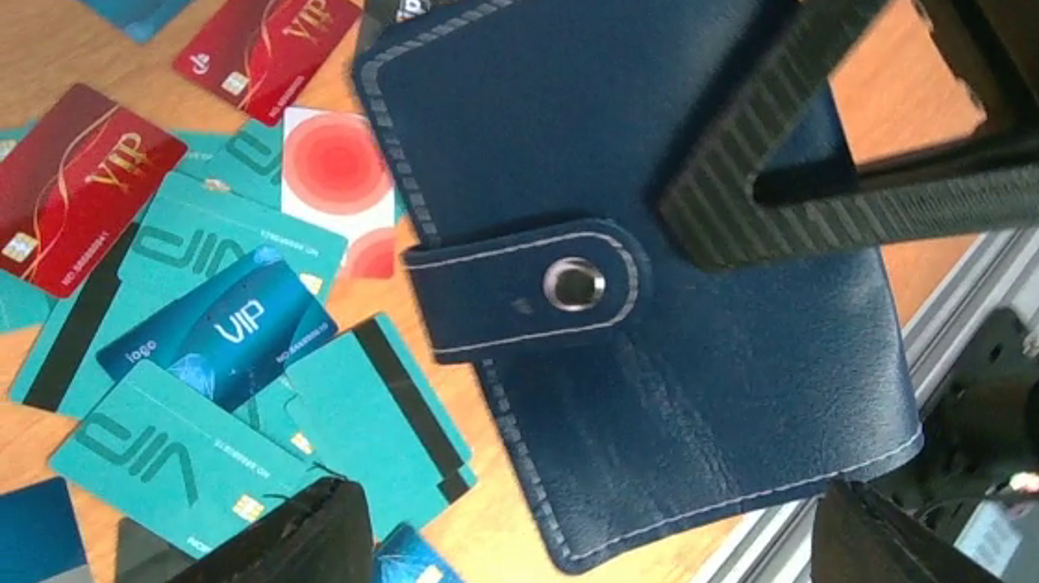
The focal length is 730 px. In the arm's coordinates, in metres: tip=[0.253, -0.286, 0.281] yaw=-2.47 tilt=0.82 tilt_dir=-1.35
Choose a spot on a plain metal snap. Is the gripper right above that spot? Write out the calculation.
Plain metal snap: at (575, 282)
Spot straight below the gripper: (346, 473)
Error right in the picture: about 0.007 m
Error up in the picture: about 0.038 m
Picture right, in the arm's axes = (cos(yaw), sin(yaw)) = (cos(-2.47), sin(-2.47)) = (-0.783, -0.622)
Picture up, in the arm's axes = (-sin(yaw), cos(yaw)) = (0.622, -0.783)
Move = error right * picture right + error up * picture up = 0.007 * (-0.783, -0.622) + 0.038 * (0.622, -0.783) = (0.018, -0.034) m
Target = tip + move = (0.253, -0.286) + (0.018, -0.034) = (0.271, -0.320) m
Distance to move = sqrt(0.018^2 + (-0.034)^2) = 0.038 m
Lined up (within 0.02 m)? 0.038 >= 0.02, so no
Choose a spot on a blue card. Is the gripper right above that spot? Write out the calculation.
Blue card: at (228, 337)
Spot straight below the gripper: (346, 473)
Error right in the picture: about -0.057 m
Error up in the picture: about 0.058 m
Picture right, in the arm's axes = (cos(yaw), sin(yaw)) = (cos(-2.47), sin(-2.47)) = (-0.783, -0.622)
Picture up, in the arm's axes = (-sin(yaw), cos(yaw)) = (0.622, -0.783)
Move = error right * picture right + error up * picture up = -0.057 * (-0.783, -0.622) + 0.058 * (0.622, -0.783) = (0.081, -0.010) m
Target = tip + move = (0.253, -0.286) + (0.081, -0.010) = (0.334, -0.296) m
Distance to move = sqrt(0.081^2 + (-0.010)^2) = 0.082 m
Lined up (within 0.02 m)? 0.082 >= 0.02, so no
